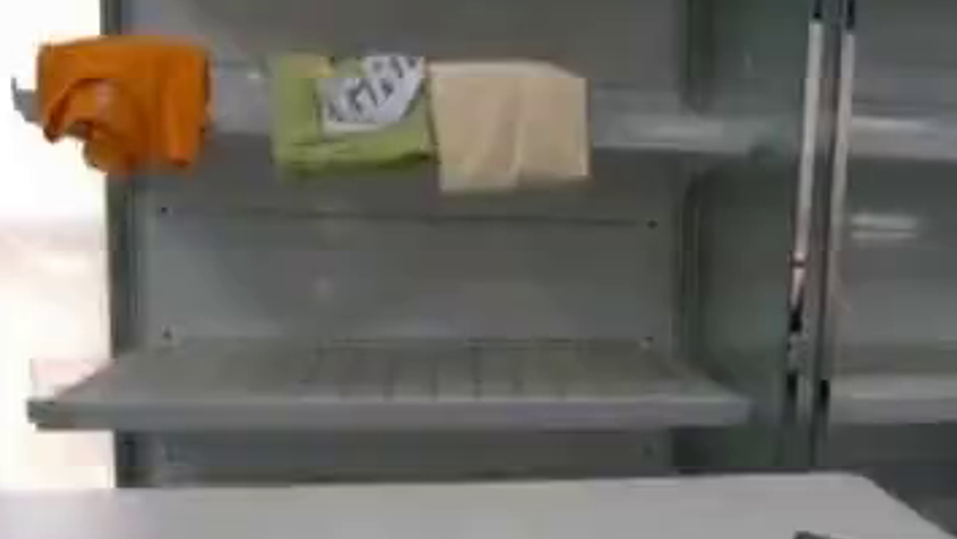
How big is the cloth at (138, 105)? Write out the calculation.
Real span ≈ 18.2 cm
Edge pixels: (41, 105), (206, 105)
Span in pixels = 206 - 41 = 165 px
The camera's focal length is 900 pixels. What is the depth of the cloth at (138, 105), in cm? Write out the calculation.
Depth = focal length × real span / span in pixels = 900 × 18.2 / 165 = 99.3 cm
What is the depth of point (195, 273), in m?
1.428
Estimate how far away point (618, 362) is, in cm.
141.3
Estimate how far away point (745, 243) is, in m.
1.255
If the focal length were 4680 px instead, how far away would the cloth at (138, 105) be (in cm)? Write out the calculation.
Depth = focal length × real span / span in pixels = 4680 × 18.2 / 165 = 516.2 cm
